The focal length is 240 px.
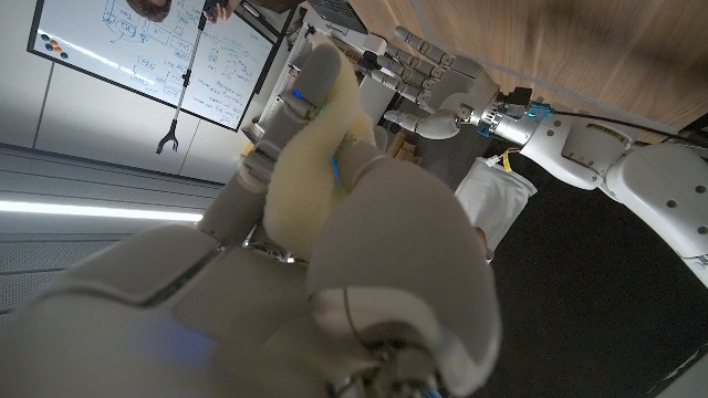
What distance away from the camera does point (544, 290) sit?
4.897 feet

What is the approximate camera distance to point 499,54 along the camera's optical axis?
0.476 m

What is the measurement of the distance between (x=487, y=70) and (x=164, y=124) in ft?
7.966

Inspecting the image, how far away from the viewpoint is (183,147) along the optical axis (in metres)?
2.245

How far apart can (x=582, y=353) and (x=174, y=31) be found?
10.029 feet

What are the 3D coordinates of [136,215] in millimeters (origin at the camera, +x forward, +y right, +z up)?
(1592, -1380, -61)

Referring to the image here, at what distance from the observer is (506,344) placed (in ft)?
5.170

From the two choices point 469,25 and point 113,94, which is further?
point 113,94

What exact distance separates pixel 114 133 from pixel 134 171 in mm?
304

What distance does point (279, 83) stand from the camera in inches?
92.13

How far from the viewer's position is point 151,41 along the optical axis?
1561 mm

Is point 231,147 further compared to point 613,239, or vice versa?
point 231,147

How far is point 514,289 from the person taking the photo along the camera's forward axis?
1580 mm

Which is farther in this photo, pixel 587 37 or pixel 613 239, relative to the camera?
pixel 613 239

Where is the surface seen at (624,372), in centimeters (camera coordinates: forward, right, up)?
(127.8, 143.4, -80.5)

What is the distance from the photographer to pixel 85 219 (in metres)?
1.398

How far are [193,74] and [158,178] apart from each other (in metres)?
0.936
